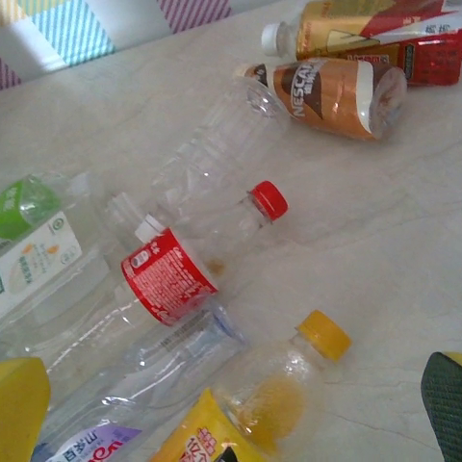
Horizontally, the gripper falls on this side of the red-labelled bottle near (166, 279) in the photo: right
Increasing the gripper's distance from the yellow-capped bottle near (323, 332) requires a lateral move to the left.
